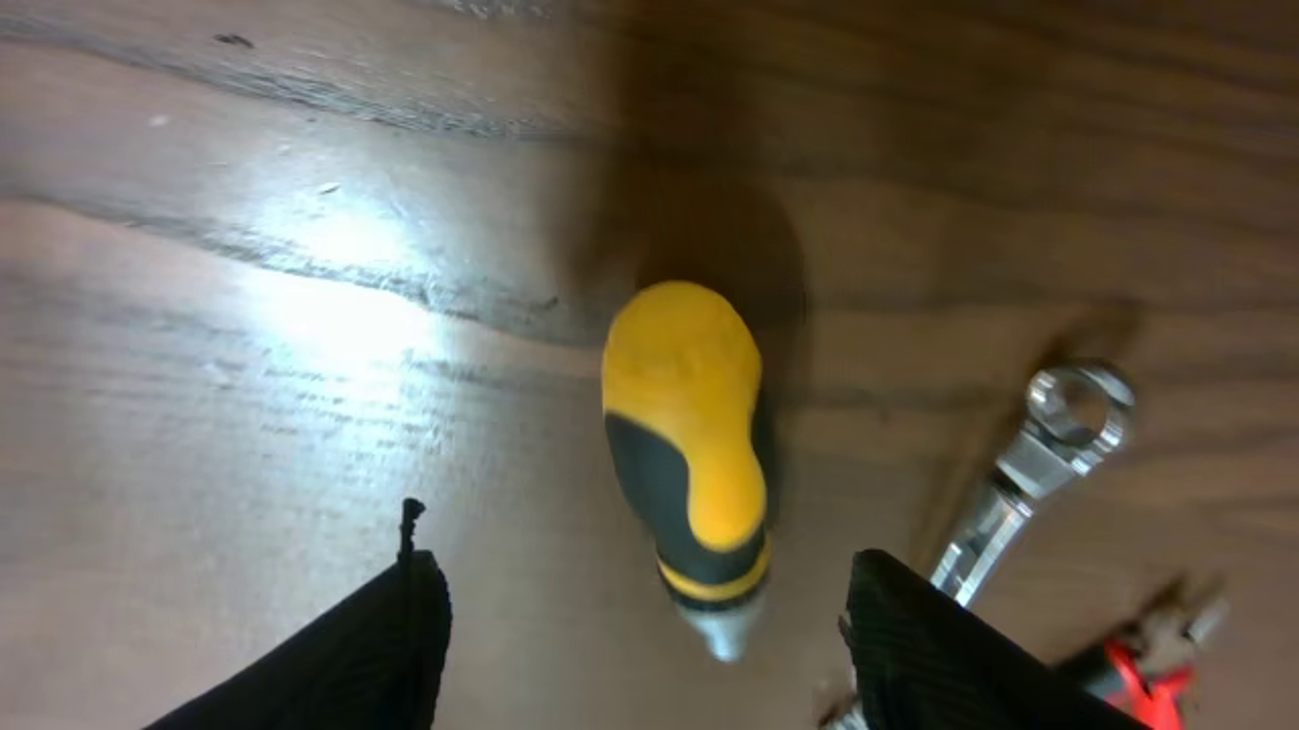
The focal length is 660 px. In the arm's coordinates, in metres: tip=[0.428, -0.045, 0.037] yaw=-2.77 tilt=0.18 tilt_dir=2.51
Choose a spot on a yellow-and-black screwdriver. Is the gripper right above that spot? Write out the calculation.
Yellow-and-black screwdriver: pixel (682, 363)
Going straight down, the gripper lands at: (631, 493)
Gap right in the image: about 0.007 m
Gap up in the image: about 0.027 m
Image right, in the arm's axes = (cos(yaw), sin(yaw)) = (cos(-2.77), sin(-2.77)) = (-0.932, -0.363)
Image up, in the arm's axes = (-sin(yaw), cos(yaw)) = (0.363, -0.932)
Move = gap right * image right + gap up * image up = 0.007 * (-0.932, -0.363) + 0.027 * (0.363, -0.932) = (0.003, -0.028) m
New position = tip + move = (0.428, -0.045) + (0.003, -0.028) = (0.431, -0.073) m
Length of the move = sqrt(0.003^2 + (-0.028)^2) = 0.028 m
Lined up (within 0.02 m)? 0.028 >= 0.02, so no
